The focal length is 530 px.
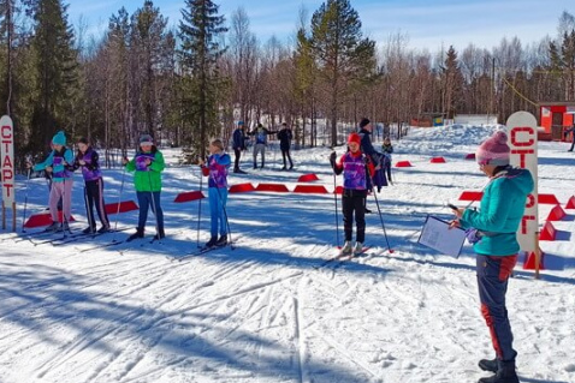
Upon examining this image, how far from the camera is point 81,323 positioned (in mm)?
5352

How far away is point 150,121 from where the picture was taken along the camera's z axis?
41.2 m

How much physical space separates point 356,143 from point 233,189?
859 centimetres

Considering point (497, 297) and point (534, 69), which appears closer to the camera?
point (497, 297)

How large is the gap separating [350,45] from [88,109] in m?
21.0

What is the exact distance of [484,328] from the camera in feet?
16.5

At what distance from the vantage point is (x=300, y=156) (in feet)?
100

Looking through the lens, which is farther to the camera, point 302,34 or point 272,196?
point 302,34

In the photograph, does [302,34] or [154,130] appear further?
[154,130]

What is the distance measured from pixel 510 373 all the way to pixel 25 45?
3269cm

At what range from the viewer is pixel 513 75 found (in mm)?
71827

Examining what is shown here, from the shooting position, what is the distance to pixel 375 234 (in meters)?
9.71

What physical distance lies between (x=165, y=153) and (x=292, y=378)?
40221 millimetres

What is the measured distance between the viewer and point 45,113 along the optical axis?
28.3 meters

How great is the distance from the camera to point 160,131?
52211mm

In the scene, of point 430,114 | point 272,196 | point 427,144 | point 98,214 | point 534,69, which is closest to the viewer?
point 98,214

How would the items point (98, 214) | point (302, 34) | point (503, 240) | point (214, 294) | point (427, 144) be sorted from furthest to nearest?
1. point (302, 34)
2. point (427, 144)
3. point (98, 214)
4. point (214, 294)
5. point (503, 240)

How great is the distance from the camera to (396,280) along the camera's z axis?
682 cm

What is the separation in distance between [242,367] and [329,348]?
80 centimetres

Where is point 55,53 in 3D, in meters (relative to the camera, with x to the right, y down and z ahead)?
(-12.14, -7.28, 28.51)

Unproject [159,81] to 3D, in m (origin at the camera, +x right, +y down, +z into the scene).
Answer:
(-11.21, -9.73, 47.24)

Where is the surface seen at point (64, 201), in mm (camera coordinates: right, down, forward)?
(-4136, 174, 10120)

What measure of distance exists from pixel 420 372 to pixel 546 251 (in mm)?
4832
